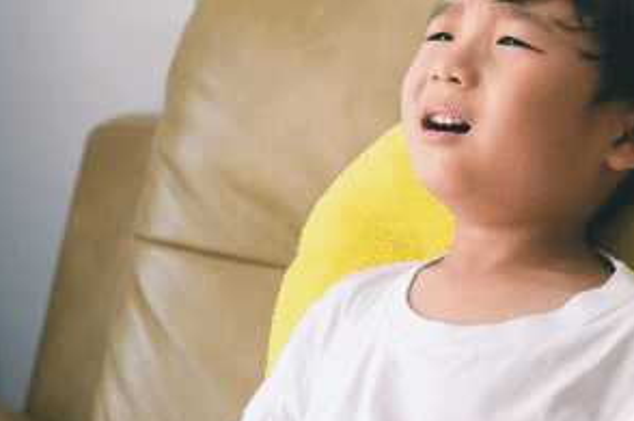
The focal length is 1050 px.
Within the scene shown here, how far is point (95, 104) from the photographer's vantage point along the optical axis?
6.26 ft

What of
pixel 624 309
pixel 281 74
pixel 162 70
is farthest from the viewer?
pixel 162 70

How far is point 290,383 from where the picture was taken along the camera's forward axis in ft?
3.16

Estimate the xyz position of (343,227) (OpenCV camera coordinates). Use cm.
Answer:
(3, 2, 106)

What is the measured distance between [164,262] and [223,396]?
20 cm

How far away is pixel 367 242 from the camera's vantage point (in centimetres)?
105

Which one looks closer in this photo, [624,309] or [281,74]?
[624,309]

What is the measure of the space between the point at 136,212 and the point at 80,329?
0.93 feet

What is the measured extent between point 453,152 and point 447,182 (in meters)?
0.03

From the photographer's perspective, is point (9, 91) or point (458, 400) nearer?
point (458, 400)

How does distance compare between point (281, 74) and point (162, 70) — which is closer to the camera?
point (281, 74)

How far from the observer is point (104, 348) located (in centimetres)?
160

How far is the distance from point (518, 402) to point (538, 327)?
0.06 metres

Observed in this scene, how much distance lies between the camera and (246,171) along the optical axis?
1.31m

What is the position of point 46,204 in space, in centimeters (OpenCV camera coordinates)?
(-50, -1, 204)

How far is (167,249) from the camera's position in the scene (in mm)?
1389

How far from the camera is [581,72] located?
0.81 meters

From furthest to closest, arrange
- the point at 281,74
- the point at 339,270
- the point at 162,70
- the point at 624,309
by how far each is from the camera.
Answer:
the point at 162,70 → the point at 281,74 → the point at 339,270 → the point at 624,309

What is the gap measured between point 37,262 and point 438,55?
1392 mm

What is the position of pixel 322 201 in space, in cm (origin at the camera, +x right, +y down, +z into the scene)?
(1, -1, 112)

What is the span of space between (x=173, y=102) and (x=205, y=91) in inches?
2.8

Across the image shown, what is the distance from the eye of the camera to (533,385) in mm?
778

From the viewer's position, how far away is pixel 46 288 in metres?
2.07
